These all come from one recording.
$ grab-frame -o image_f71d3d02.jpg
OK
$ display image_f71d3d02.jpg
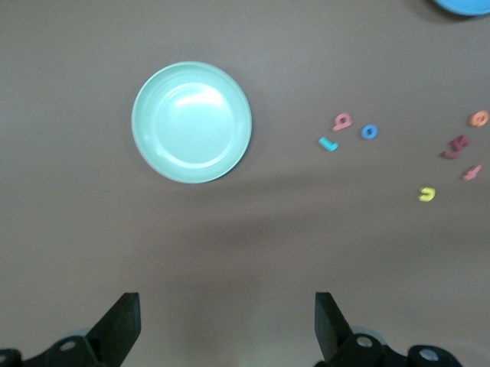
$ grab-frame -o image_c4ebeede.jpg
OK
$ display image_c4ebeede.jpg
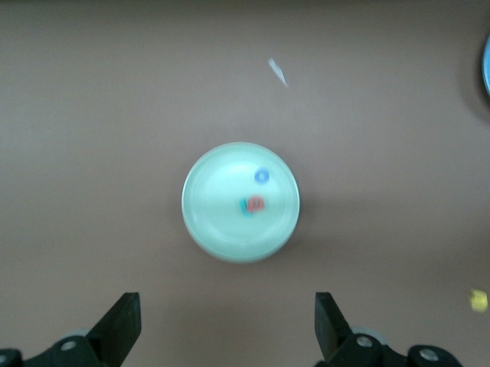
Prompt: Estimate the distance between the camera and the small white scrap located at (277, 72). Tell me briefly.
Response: Its depth is about 0.493 metres.

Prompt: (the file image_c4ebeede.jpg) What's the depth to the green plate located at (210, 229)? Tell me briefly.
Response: The depth is 0.520 metres.

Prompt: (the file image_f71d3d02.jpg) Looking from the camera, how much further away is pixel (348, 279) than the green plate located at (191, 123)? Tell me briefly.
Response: 0.077 metres.

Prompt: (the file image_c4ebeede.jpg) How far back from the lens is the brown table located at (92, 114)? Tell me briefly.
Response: About 0.521 metres from the camera.

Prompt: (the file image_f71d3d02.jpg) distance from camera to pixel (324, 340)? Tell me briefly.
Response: I'd say 0.129 metres.

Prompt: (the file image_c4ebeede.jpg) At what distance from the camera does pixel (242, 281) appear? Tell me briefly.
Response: Its depth is about 0.537 metres.

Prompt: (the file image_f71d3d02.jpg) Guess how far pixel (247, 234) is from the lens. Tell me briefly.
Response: 0.563 metres, roughly.

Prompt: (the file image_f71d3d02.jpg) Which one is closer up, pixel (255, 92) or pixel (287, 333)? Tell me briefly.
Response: Pixel (255, 92) is nearer.

